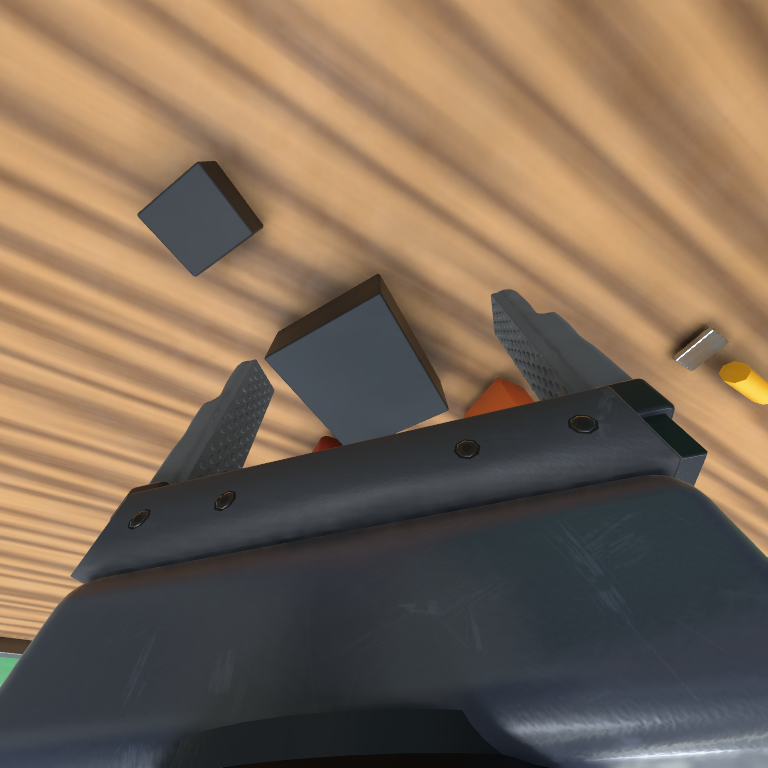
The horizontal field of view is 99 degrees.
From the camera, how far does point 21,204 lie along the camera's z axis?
242mm

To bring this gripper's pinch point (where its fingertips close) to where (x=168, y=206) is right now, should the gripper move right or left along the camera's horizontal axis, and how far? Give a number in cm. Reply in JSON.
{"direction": "left", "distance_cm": 13.9}

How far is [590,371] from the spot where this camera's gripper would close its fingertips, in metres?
0.092

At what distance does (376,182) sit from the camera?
24.1cm

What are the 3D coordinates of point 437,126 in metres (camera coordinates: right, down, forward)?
(0.036, -0.176, 0.224)

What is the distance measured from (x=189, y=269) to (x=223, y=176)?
0.070 m

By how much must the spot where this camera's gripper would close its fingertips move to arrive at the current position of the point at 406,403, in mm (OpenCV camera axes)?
(25, 36, 143)

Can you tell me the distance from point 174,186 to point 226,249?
0.148 feet

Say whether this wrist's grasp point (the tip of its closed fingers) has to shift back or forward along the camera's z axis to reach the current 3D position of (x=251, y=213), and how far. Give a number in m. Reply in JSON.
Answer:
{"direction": "forward", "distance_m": 0.088}

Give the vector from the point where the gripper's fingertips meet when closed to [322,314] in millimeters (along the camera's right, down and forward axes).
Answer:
(-46, -40, 117)

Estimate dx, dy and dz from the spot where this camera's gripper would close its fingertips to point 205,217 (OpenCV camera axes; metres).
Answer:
(-0.117, -0.096, 0.069)

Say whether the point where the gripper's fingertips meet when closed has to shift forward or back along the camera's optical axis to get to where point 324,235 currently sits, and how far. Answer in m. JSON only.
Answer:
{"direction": "forward", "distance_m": 0.106}

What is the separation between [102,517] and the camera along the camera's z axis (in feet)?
1.512

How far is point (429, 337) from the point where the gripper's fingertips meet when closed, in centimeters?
17.0

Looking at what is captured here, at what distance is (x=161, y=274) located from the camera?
0.274 m

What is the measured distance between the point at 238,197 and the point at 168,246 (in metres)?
0.061

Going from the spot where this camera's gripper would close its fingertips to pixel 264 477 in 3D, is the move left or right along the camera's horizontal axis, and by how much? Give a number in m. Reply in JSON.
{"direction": "left", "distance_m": 0.021}

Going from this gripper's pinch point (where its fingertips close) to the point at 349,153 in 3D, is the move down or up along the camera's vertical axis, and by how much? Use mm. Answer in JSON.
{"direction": "up", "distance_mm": 144}

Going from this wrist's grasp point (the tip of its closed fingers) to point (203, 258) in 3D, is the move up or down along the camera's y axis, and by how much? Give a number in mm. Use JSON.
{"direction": "up", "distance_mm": 74}

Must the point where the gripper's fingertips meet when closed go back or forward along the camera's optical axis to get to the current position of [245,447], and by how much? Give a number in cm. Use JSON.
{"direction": "back", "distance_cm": 2.4}
